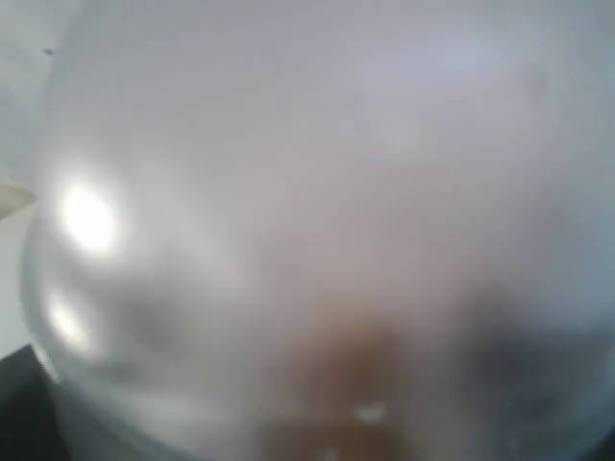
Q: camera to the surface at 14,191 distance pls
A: 40.0 centimetres
